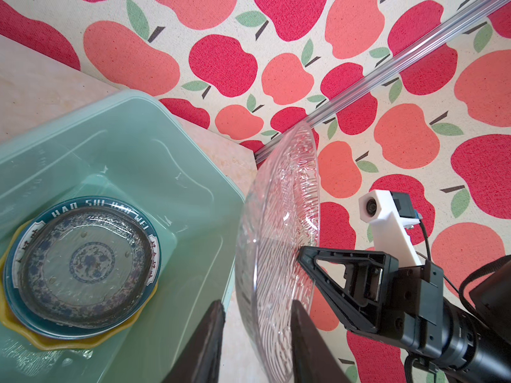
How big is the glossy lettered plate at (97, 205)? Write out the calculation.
Actual span ~ 17.5 cm
Edges: (46, 211), (117, 326)
Span in the image = sqrt((117 - 46)**2 + (326 - 211)**2) = 135 px
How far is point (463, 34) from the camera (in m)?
0.566
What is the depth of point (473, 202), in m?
0.506
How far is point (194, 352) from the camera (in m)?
0.064
